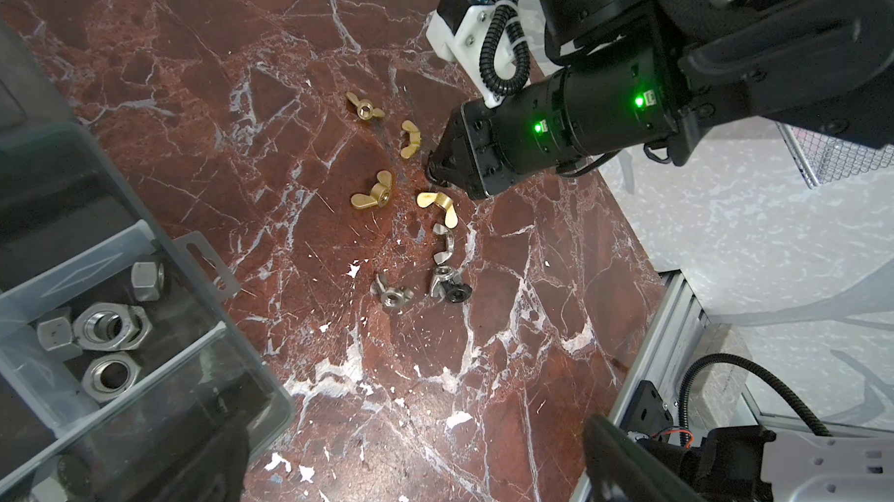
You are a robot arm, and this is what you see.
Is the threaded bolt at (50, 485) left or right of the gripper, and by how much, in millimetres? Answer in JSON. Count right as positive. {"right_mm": -177}
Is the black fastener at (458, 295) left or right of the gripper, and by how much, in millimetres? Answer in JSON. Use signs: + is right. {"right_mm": 41}
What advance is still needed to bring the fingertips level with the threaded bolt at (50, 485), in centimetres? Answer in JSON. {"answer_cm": 3.6}
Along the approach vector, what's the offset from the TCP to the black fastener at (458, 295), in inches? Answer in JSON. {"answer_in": 8.1}
